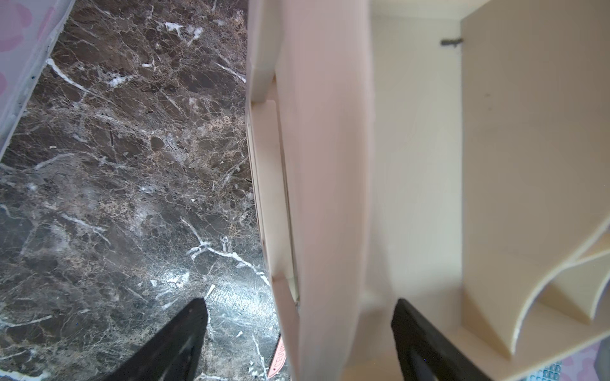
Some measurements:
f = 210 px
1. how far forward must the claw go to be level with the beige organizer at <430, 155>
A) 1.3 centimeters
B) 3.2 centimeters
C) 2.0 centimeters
B)
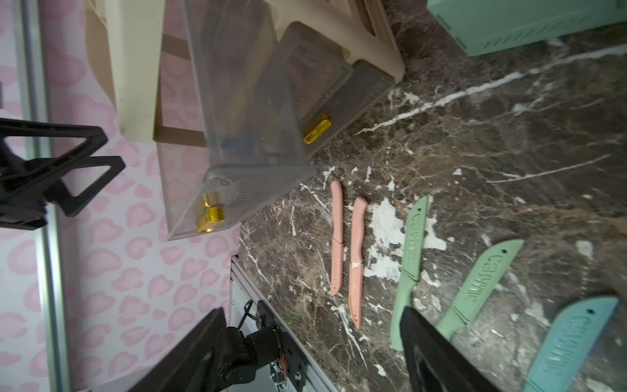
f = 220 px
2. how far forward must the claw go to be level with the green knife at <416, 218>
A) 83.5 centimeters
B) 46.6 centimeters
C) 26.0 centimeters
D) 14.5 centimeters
D)
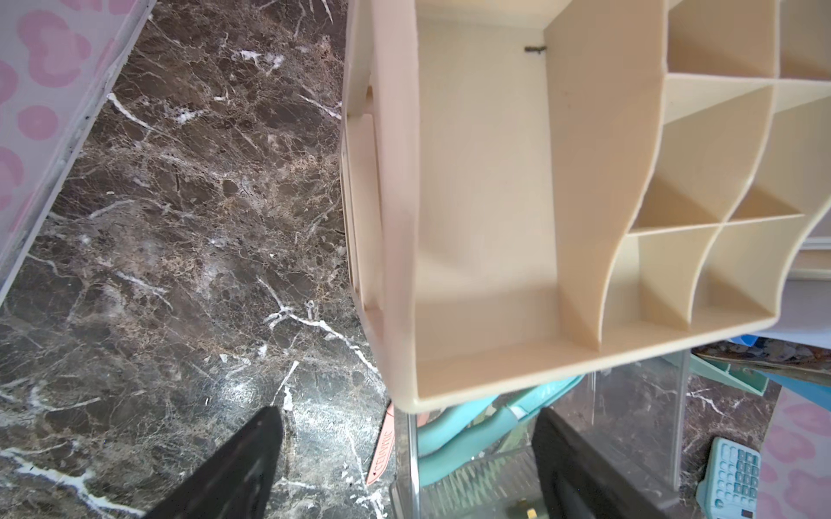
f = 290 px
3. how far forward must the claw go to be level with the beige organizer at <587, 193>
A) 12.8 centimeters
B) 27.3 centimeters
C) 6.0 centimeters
C)
